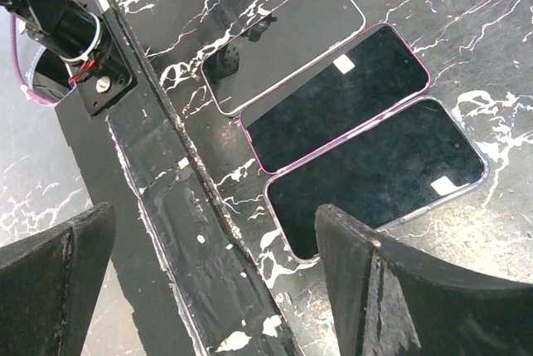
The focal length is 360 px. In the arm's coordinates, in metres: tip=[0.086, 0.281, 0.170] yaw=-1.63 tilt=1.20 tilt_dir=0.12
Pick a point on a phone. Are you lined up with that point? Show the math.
Phone: at (409, 163)
Where the gripper would land, going straight down: (301, 240)
Error right in the image: about 0.083 m
Error up in the image: about 0.051 m
Image right, in the arm's axes = (cos(yaw), sin(yaw)) = (cos(-1.63), sin(-1.63)) = (-0.059, -0.998)
Image up, in the arm's axes = (-sin(yaw), cos(yaw)) = (0.998, -0.059)
Move = error right * image right + error up * image up = 0.083 * (-0.059, -0.998) + 0.051 * (0.998, -0.059) = (0.046, -0.086) m
Goal = tip + move = (0.086, 0.281) + (0.046, -0.086) = (0.132, 0.195) m
Distance to move = sqrt(0.046^2 + (-0.086)^2) = 0.098 m
Lined up (within 0.02 m)? 0.098 >= 0.02, so no
